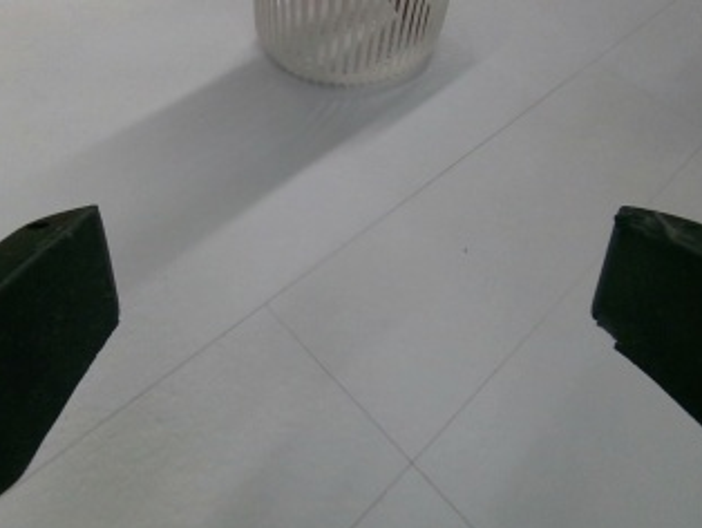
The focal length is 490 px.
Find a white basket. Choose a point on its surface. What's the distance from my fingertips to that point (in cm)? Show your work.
Where the fingertips would meet: at (345, 247), depth ≈ 10.8 cm
White basket: at (345, 41), depth ≈ 27.5 cm
Ahead = object depth − fingertip depth = 27.5 − 10.8 = 16.7 cm
Right of the fingertips ≈ 0.7 cm
Down from the fingertips ≈ -12.5 cm
Total distance = √(ahead² + right² + down²) = √(16.7² + 0.7² + (-12.5)²) = 20.9 cm
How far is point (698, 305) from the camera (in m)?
0.070
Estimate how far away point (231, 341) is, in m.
0.215
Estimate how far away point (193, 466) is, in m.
0.187
